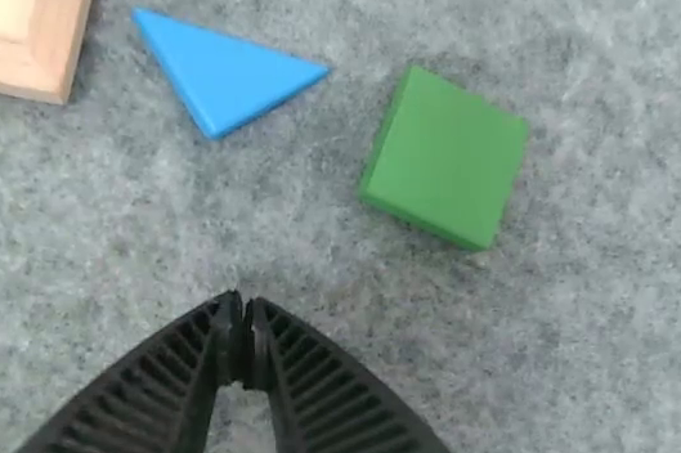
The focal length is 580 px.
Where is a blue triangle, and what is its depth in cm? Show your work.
Pixel: (225, 77)
Edge pixels: (203, 132), (232, 36)
Size in pixels = sqrt((232 - 203)^2 + (132 - 36)^2) = 100 px
Actual size: about 2.4 cm
Distance from the camera = focal length * actual size / size in pixels = 580 * 2.4 / 100 = 13.9 cm
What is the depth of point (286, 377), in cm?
10.1
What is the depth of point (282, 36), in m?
0.149
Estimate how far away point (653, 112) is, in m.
0.168
